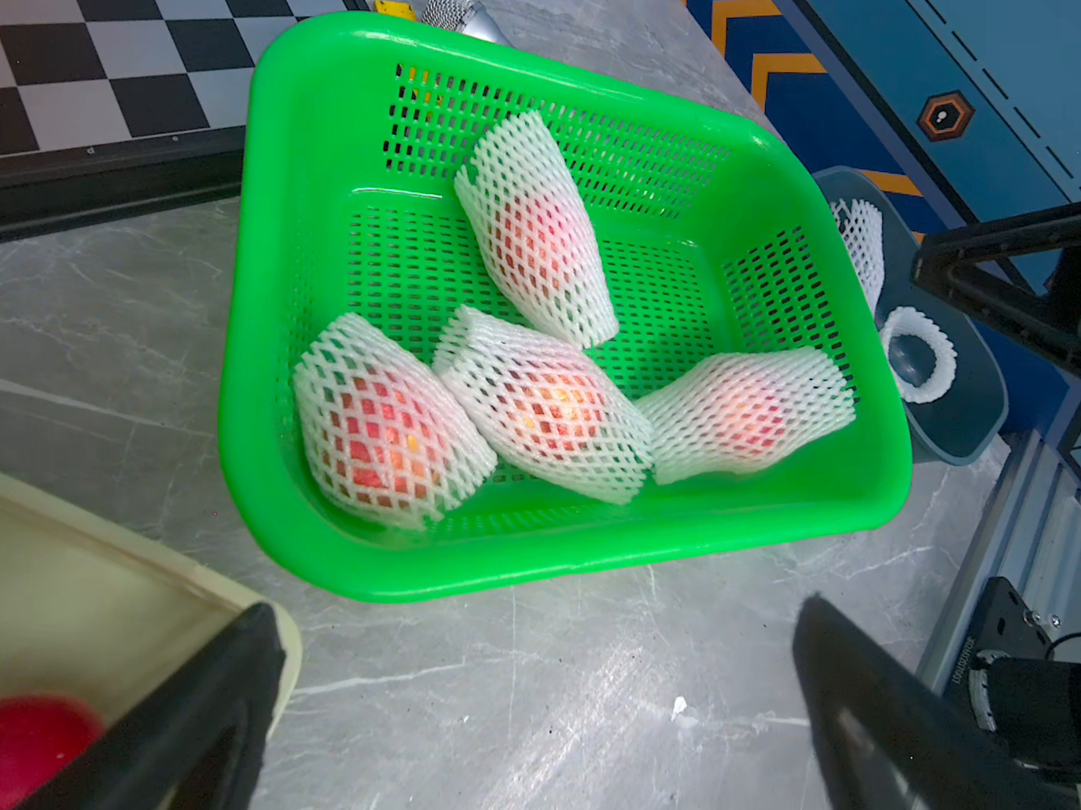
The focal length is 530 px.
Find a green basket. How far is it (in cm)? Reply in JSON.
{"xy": [377, 94], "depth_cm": 29.7}
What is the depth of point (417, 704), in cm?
25.3
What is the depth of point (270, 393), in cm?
19.3
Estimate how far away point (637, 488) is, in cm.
30.4
